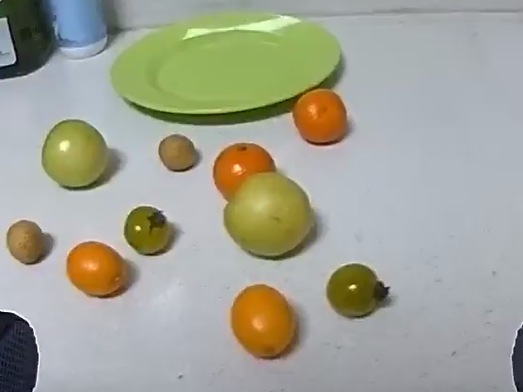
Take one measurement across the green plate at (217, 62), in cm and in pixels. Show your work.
Real size ≈ 22.0 cm
Edge pixels: (111, 76), (340, 50)
Size in pixels = √((340 − 111)² + (76 − 50)²) = 230 px
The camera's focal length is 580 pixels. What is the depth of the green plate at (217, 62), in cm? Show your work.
Depth = focal length × real size / size in pixels = 580 × 22.0 / 230 = 55.5 cm
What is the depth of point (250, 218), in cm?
32.7
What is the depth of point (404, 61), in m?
0.568
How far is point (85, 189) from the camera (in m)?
0.418
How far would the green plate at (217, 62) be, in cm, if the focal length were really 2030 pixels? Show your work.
Depth = focal length × real size / size in pixels = 2030 × 22.0 / 230 = 194.2 cm
